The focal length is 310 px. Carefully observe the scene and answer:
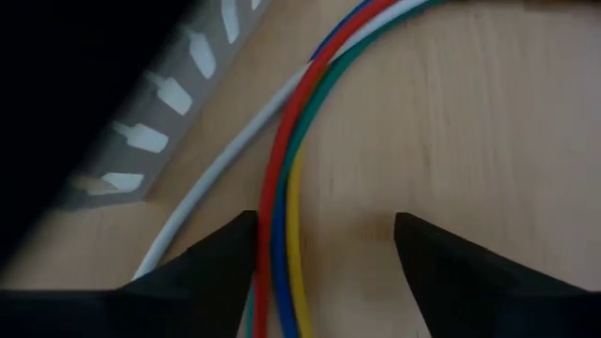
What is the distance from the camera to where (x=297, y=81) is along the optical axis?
112mm

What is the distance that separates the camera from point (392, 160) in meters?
0.116

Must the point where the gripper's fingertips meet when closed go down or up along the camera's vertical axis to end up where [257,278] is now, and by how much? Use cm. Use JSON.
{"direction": "down", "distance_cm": 1.8}

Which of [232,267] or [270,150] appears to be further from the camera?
[270,150]

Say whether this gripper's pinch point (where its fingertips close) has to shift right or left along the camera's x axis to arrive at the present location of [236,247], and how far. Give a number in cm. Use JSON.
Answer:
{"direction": "left", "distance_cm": 2.8}

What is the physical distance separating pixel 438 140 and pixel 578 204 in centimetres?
6.4

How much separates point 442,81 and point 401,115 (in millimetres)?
22

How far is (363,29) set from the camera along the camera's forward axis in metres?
0.112

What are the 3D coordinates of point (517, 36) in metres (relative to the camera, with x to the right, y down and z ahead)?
(0.088, -0.055, 0.123)

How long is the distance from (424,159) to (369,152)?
0.022m

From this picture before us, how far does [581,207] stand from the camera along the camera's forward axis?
0.396 ft

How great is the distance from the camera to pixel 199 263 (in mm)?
67

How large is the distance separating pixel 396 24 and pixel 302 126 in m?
0.055

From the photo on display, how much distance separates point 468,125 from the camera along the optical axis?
4.69 inches

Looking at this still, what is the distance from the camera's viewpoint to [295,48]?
0.377 ft

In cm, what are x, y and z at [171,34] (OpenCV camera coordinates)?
(-4.8, -5.1, 11.1)

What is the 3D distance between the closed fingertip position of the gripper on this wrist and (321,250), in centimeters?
1.1

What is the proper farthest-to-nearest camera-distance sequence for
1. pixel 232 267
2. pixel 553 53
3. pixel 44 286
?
1. pixel 553 53
2. pixel 44 286
3. pixel 232 267

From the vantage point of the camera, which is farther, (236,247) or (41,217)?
(41,217)

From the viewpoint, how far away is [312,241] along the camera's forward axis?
0.112 m

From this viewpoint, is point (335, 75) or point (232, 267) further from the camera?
point (335, 75)

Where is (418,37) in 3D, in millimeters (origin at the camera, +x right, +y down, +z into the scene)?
(46, -53, 119)

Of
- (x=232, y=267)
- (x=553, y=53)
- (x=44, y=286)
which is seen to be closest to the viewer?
(x=232, y=267)

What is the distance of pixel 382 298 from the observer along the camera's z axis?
0.113m

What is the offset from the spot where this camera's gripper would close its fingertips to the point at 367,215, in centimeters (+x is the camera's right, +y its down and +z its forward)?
(1.4, -0.3, 0.4)

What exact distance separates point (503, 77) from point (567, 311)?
10.4 cm

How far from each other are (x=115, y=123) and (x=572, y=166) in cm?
17.8
